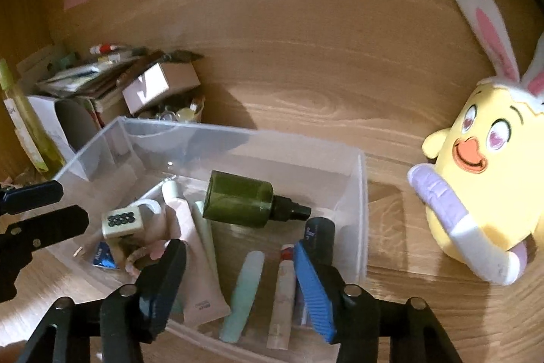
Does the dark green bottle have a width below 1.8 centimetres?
no
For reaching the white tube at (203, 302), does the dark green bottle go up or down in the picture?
down
